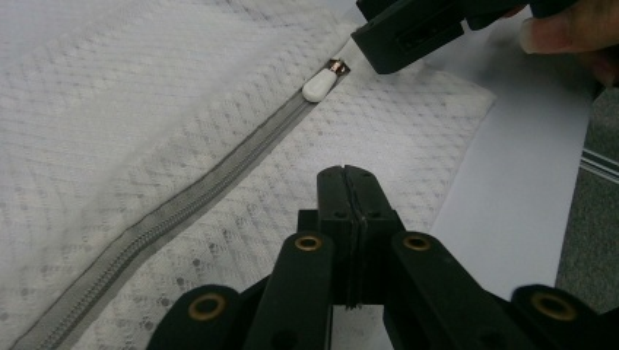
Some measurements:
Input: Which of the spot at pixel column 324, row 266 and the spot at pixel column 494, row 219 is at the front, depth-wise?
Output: spot at pixel column 324, row 266
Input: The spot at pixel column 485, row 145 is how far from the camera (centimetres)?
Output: 13.5
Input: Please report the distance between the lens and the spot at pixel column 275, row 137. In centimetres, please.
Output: 13.2
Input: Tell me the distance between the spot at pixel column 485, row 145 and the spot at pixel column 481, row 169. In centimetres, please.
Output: 1.4
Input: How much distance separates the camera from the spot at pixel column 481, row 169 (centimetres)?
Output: 12.9
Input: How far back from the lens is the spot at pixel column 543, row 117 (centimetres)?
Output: 14.5
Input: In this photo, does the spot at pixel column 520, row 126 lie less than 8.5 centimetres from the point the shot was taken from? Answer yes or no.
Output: No.
